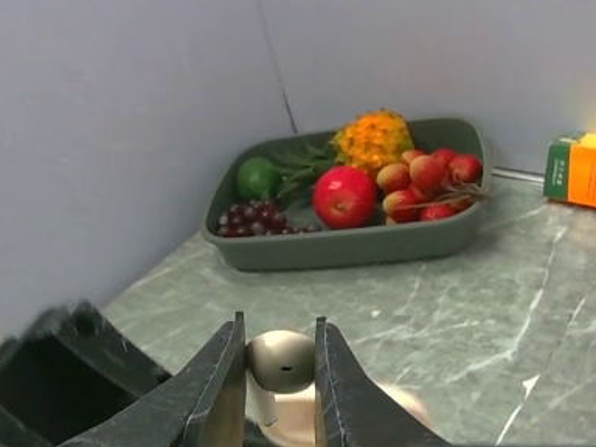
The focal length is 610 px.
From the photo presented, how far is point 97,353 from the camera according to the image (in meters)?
0.19

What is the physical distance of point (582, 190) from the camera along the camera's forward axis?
0.70 meters

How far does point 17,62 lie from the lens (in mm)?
678

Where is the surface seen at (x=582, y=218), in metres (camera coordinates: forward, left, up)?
(0.695, -0.325, 0.006)

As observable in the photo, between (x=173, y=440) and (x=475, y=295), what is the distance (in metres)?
0.60

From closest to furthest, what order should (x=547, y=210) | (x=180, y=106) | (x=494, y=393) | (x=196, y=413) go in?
(x=196, y=413) < (x=494, y=393) < (x=547, y=210) < (x=180, y=106)

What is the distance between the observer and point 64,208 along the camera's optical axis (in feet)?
2.47

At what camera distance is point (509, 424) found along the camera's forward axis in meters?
0.50

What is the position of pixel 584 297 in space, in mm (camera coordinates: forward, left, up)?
(597, -283, -73)

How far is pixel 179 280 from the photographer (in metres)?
0.79

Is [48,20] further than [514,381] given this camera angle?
Yes

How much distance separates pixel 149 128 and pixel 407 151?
341mm

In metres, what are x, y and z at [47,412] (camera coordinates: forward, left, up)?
(0.183, 0.077, -0.058)

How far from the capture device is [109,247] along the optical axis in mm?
812

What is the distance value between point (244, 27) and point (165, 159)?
0.23m

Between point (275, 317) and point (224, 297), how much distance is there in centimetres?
8.4

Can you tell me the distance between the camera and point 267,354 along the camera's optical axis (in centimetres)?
14.9

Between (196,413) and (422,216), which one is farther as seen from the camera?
(422,216)

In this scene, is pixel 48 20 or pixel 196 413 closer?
pixel 196 413

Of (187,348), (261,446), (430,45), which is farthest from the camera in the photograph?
(430,45)

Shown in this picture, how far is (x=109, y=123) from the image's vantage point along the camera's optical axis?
2.553 feet

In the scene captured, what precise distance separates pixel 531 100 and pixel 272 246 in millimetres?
369

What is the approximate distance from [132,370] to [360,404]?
124mm
